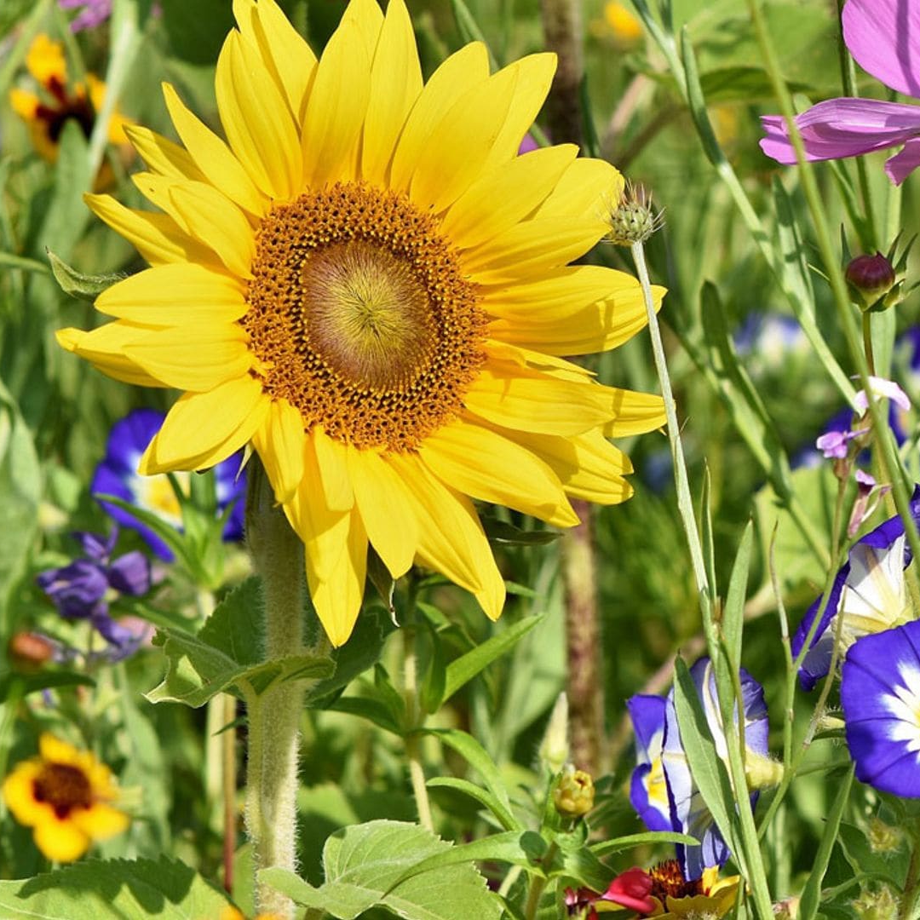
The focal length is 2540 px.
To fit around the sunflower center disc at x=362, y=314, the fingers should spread 6 cm.
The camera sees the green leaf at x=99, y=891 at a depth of 53 cm.
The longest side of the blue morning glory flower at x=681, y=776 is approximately 5 cm.
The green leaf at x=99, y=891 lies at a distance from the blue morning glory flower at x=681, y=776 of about 13 cm.
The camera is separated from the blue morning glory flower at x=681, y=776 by 57 cm.
